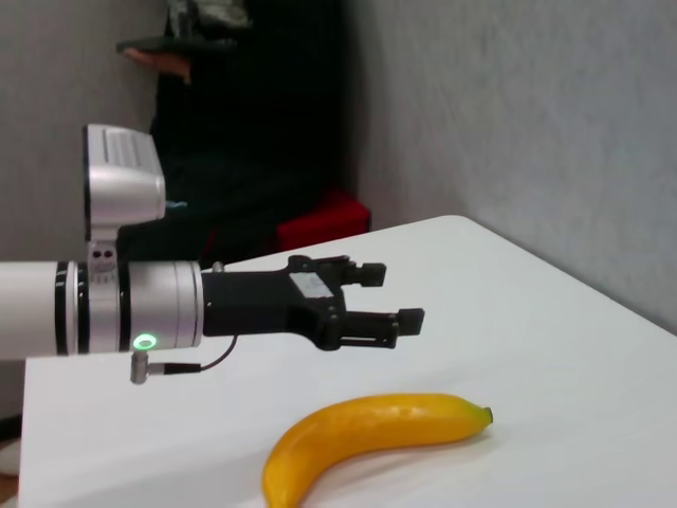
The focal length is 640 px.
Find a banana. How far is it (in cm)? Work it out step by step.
Pixel: (370, 436)
Opposite edges: (261, 477), (460, 398)
Apparent span = √((460 − 261)² + (477 − 398)²) = 214 px
True span ≈ 17.0 cm
Distance = focal length × true span ÷ apparent span = 640 × 17.0 ÷ 214 = 50.8 cm
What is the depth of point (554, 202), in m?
0.76
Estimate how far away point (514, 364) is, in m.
0.61
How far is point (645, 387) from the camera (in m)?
0.56
